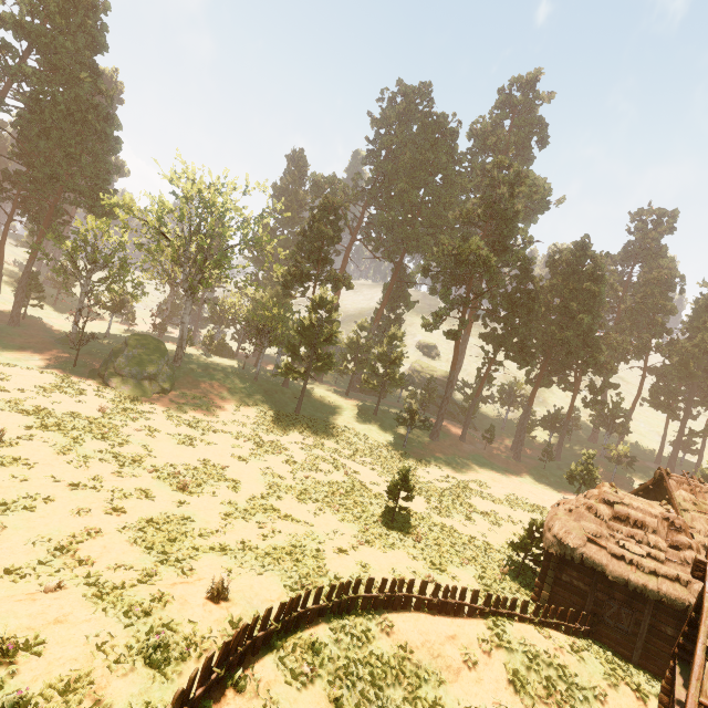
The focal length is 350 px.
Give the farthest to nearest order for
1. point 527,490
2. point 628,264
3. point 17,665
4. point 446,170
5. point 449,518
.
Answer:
point 628,264 → point 446,170 → point 527,490 → point 449,518 → point 17,665

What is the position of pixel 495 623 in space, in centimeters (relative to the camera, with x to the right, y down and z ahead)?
(590, 1128, 1482)

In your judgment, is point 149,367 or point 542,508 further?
point 149,367

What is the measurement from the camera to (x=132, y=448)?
845 inches

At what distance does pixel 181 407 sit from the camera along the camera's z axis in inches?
1270

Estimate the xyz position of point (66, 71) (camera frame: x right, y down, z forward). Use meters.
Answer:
(-29.68, -29.22, 36.59)

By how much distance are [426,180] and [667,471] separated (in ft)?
156

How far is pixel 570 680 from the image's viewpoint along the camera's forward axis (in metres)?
13.6

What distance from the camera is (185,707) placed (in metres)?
7.08

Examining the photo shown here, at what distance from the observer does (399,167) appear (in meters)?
56.1

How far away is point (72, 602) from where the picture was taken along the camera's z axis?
912cm

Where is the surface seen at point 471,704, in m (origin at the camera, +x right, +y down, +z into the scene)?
(4.08, 12.14, 12.27)

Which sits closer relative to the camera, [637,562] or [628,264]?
[637,562]

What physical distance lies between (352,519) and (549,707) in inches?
437

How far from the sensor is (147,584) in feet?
35.9

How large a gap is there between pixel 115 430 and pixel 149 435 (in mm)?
2075

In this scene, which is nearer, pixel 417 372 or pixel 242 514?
pixel 242 514

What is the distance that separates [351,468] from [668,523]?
1974 centimetres

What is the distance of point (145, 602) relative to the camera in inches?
372

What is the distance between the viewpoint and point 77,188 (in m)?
39.3

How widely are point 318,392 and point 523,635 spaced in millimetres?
35314

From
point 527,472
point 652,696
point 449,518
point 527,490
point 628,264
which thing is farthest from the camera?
point 628,264

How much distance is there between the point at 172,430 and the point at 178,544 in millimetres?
14090
